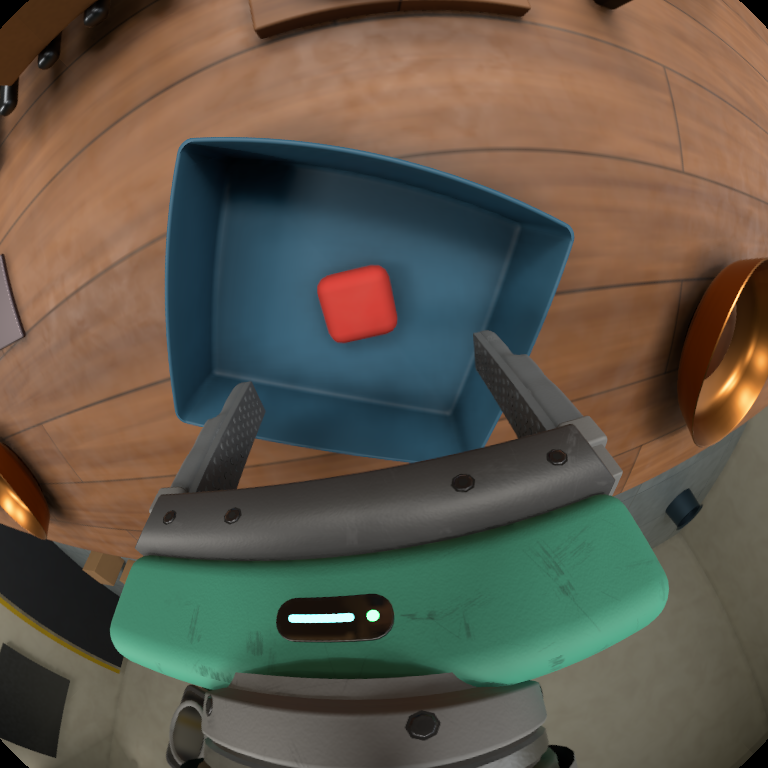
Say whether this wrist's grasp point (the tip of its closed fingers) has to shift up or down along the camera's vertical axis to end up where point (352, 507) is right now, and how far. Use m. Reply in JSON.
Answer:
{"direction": "down", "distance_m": 0.029}

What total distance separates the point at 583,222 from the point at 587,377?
0.15m

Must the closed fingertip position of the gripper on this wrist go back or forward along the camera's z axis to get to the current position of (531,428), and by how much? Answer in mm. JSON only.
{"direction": "back", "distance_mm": 59}

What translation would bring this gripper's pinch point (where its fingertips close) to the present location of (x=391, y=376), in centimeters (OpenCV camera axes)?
(1.7, -0.1, 10.4)

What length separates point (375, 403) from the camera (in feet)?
0.87

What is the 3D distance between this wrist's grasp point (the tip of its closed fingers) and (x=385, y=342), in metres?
0.09

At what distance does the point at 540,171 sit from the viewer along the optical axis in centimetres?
17.8

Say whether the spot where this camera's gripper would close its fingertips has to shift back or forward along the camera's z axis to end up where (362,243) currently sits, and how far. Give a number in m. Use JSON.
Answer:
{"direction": "forward", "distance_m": 0.049}

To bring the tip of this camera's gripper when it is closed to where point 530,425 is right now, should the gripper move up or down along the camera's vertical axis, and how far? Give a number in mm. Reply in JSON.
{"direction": "down", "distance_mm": 18}

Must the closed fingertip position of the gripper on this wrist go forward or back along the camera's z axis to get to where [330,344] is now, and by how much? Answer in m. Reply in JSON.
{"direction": "forward", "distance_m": 0.086}

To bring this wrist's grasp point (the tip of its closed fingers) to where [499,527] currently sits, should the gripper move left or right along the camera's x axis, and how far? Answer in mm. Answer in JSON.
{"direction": "right", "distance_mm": 31}

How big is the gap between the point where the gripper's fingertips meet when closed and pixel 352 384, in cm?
10.7

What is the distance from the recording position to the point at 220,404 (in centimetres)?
21.4

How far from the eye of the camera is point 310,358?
244 millimetres

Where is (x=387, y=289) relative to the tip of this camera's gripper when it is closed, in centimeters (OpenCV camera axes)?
(1.3, -5.7, 4.9)

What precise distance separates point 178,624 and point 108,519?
60.0 cm

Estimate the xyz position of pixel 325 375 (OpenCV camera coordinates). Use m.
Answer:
(-0.047, -0.007, 0.252)

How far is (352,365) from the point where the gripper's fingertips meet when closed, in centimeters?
9.8

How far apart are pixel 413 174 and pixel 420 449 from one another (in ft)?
0.60

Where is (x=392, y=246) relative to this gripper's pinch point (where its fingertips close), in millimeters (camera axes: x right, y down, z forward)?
(16, -90, 51)
